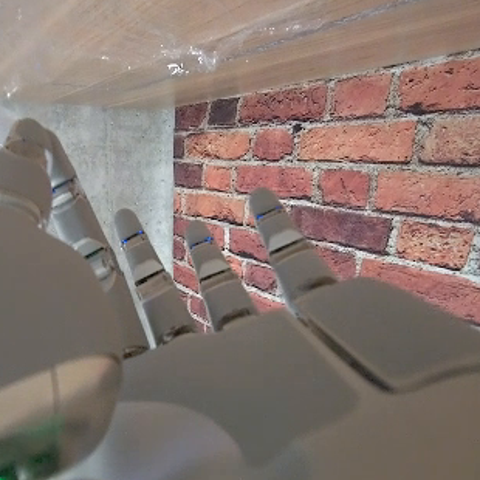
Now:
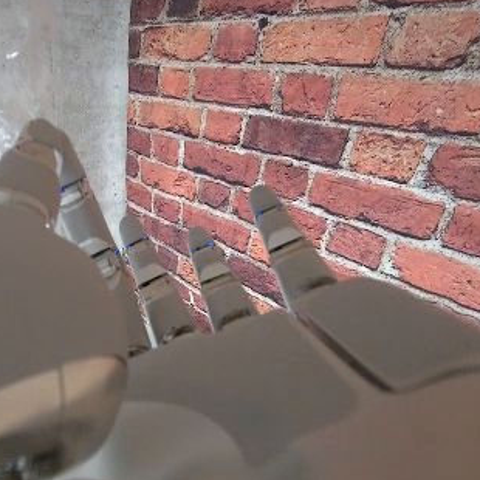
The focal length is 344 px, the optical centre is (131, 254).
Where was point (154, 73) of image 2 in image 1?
[197, 170]
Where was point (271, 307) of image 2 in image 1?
hidden
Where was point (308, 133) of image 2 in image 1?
[351, 222]
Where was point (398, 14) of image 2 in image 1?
[425, 120]
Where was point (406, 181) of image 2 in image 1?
[459, 268]
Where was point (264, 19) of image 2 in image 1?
[297, 125]
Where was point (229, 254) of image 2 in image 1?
hidden
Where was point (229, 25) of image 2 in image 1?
[266, 130]
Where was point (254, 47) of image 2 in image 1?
[291, 148]
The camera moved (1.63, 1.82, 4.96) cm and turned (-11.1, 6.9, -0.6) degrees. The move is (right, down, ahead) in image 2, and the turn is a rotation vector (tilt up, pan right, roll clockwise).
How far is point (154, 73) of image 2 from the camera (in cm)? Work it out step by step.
Same point in image 1: (197, 170)
Lens distortion: small, but non-square pixels can throw off triangulation
Depth by eye ≈ 79.8 cm
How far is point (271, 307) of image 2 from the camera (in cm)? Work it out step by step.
Same point in image 1: hidden, so can't triangulate
Depth by eye ≈ 73.6 cm
